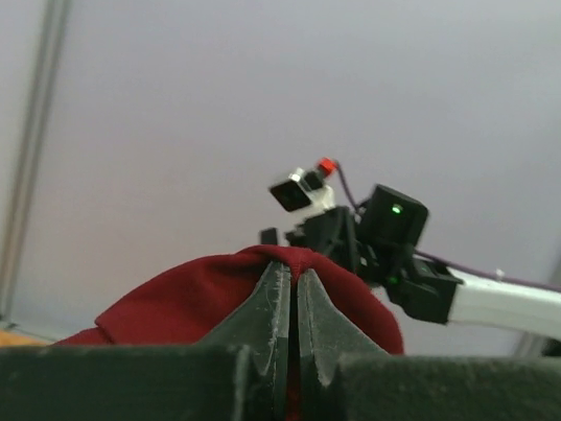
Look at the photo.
From where this photo was taken, how far away is the point at [24, 124] (centimeters)? 79 centimetres
From where this photo was taken, how far away is the point at [106, 216] (centimeters)? 85 centimetres
From where this photo was taken, how far away is the point at [332, 102] (centimeters)? 80 centimetres
From where this photo was taken, how far away is the point at [389, 173] (centimeters)? 83 centimetres
